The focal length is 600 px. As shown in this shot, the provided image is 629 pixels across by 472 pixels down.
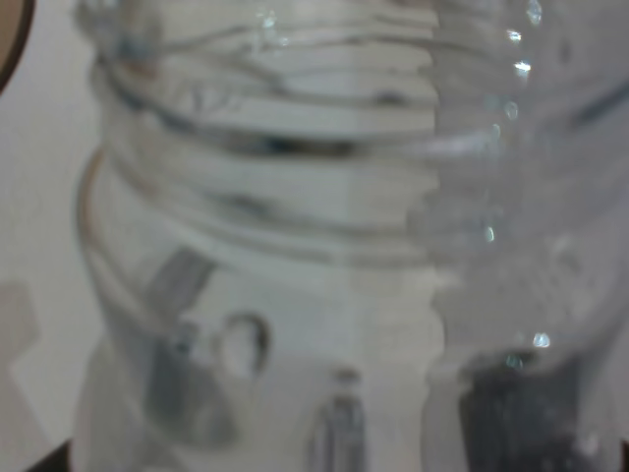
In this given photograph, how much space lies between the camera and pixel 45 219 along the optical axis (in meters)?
0.219

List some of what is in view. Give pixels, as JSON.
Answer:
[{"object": "clear bottle", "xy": [295, 247]}]

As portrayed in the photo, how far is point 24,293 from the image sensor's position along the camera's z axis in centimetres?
21.9

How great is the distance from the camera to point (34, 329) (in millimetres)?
223

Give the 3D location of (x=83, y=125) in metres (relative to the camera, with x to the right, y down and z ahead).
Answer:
(-0.087, -0.042, 0.226)

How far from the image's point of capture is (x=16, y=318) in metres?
0.218

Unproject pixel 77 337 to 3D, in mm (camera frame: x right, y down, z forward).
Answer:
(-92, 39, 232)

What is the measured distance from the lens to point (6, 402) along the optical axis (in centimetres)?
22.0

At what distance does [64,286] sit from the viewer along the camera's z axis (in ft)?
0.742

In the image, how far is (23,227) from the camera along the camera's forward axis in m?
0.215

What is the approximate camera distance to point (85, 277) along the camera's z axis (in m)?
0.230
